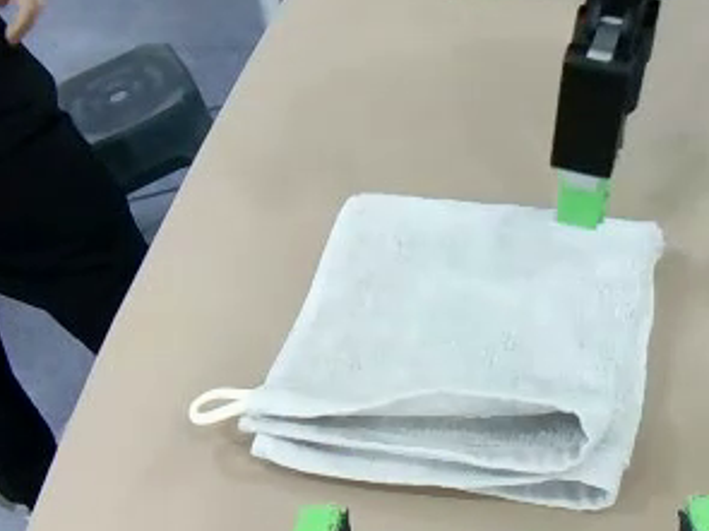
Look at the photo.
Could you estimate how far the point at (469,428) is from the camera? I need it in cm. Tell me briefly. Depth: 40.9 cm.
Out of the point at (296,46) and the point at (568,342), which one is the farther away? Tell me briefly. The point at (296,46), it's more distant.
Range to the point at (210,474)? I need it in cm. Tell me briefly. 41.8 cm, roughly.
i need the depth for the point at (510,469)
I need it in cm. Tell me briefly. Approximately 38.5 cm.
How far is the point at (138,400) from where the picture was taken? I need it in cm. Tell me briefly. Somewhere near 45.8 cm.
